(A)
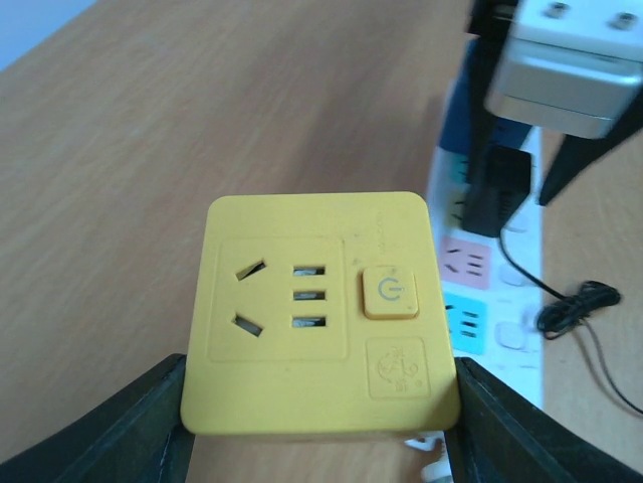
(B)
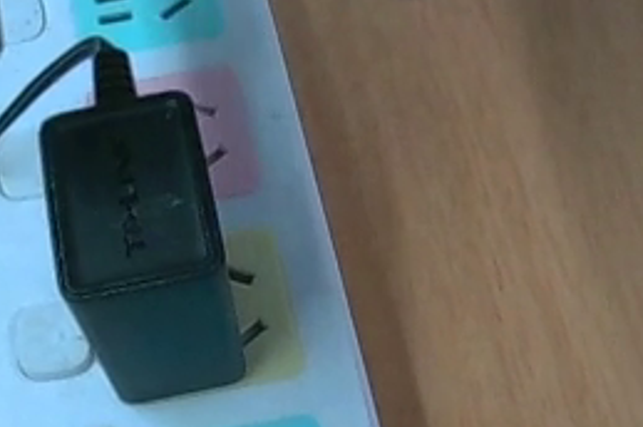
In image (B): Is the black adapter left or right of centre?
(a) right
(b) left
b
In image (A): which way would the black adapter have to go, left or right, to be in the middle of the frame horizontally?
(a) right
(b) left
b
